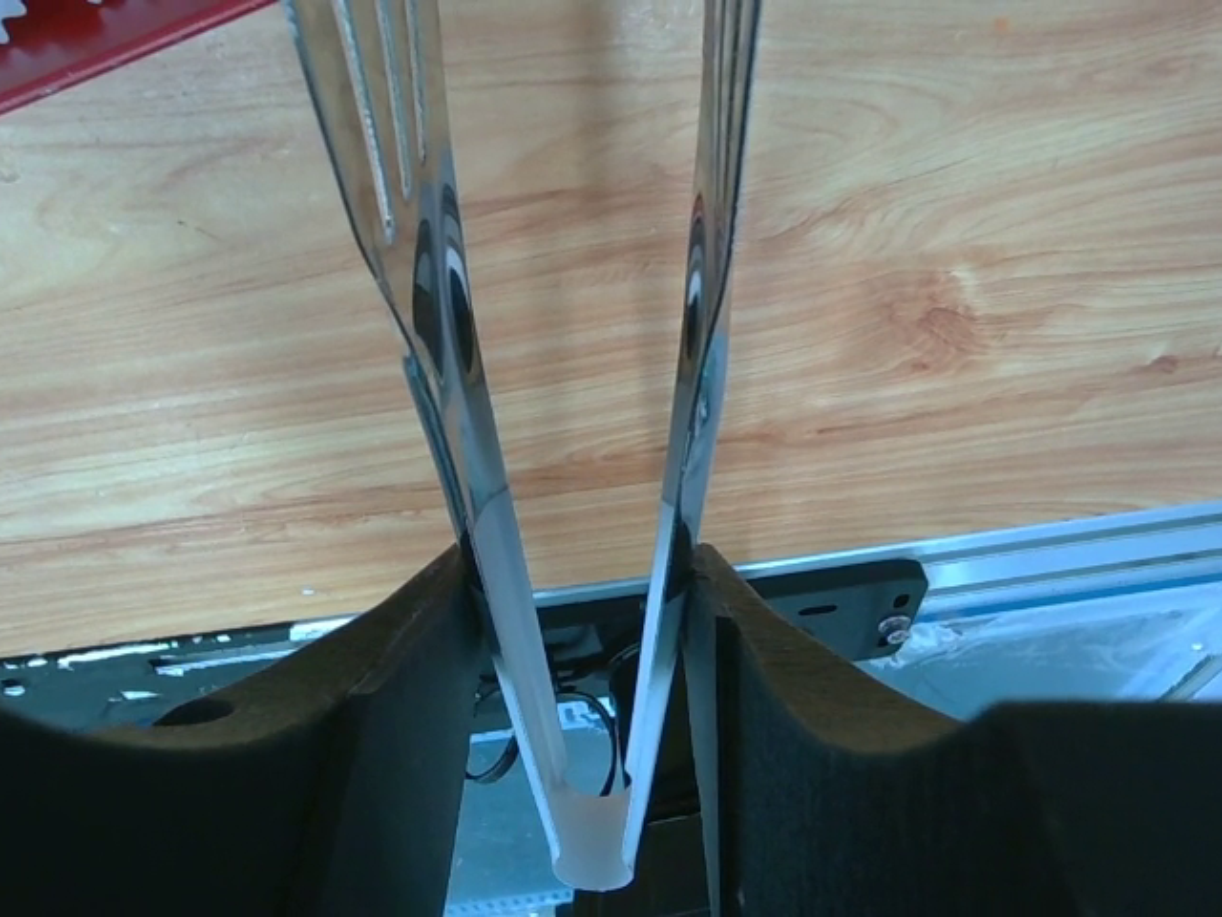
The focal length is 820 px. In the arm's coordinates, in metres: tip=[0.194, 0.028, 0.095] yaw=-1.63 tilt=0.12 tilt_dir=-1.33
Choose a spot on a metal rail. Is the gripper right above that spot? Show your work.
Metal rail: pixel (1058, 554)
Going straight down, the gripper lands at: (554, 288)
Offset right in the image ≈ 0.203 m
Offset up in the image ≈ -0.158 m
Image right, in the arm's axes = (cos(yaw), sin(yaw)) = (cos(-1.63), sin(-1.63)) = (-0.059, -0.998)
Image up, in the arm's axes = (-sin(yaw), cos(yaw)) = (0.998, -0.059)
Move = offset right * image right + offset up * image up = 0.203 * (-0.059, -0.998) + (-0.158) * (0.998, -0.059) = (-0.170, -0.193) m
New position = tip + move = (0.194, 0.028) + (-0.170, -0.193) = (0.024, -0.165) m
Distance to move = sqrt((-0.170)^2 + (-0.193)^2) = 0.257 m
Lined up (within 0.02 m)? 0.257 >= 0.02, so no
